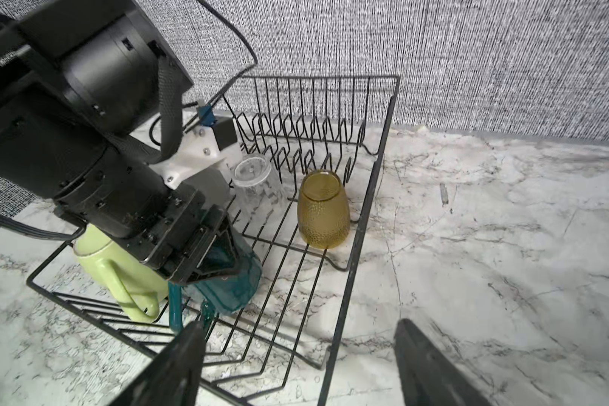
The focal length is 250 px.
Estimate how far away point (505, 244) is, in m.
0.333
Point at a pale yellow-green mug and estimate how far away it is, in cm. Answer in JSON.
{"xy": [118, 271], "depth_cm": 27.7}
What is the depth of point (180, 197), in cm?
20.7
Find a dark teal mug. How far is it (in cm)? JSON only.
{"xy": [231, 286], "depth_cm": 25.5}
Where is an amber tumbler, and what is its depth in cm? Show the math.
Position in the image: (324, 209)
Edge pixels: (320, 169), (326, 249)
Size in the image = sqrt((326 - 320)**2 + (249 - 169)**2) = 80 px
Physical size ~ 10.2 cm
Depth = focal length * physical size / size in the image = 250 * 10.2 / 80 = 31.9 cm
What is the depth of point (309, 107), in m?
0.577
